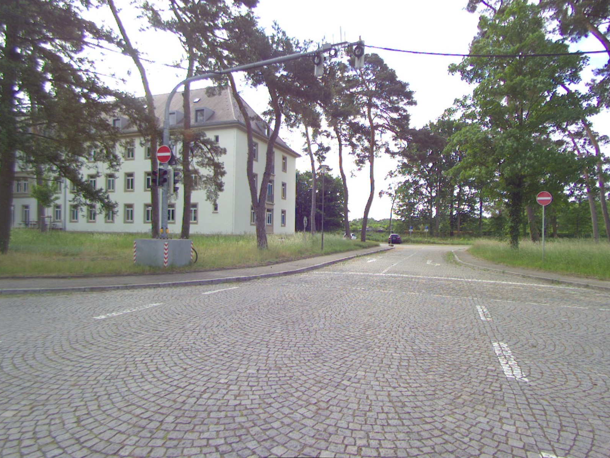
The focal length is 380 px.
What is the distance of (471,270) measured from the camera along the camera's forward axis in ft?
51.2

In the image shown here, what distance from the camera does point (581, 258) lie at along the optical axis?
14642 millimetres

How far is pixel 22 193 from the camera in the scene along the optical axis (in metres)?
49.6

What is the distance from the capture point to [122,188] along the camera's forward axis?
43777 millimetres

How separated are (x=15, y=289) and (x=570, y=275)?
16.9 meters

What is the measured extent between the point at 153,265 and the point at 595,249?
16.2 meters

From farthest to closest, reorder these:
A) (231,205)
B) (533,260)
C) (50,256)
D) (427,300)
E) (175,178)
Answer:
(231,205)
(533,260)
(50,256)
(175,178)
(427,300)

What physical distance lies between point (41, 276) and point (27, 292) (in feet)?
6.75

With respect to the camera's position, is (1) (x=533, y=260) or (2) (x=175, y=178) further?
(1) (x=533, y=260)

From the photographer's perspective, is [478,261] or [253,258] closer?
[253,258]

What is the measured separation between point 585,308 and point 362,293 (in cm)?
458

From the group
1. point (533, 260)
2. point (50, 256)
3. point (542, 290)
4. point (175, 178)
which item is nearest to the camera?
point (542, 290)

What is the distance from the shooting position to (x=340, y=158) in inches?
1872

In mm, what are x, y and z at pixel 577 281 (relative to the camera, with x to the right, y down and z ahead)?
(9093, 1682, 12574)

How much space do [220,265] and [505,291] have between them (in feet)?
30.2

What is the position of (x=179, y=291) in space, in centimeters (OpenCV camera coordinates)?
(-295, 140, 881)

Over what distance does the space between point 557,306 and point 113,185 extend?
46232 millimetres

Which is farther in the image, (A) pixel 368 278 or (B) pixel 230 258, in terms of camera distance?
(B) pixel 230 258

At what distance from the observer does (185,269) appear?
12708 millimetres

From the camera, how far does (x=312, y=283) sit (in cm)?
1045

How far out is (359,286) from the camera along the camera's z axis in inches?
384

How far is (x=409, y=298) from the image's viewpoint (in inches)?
327

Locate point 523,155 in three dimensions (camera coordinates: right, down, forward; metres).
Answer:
(10.76, -3.48, 18.56)
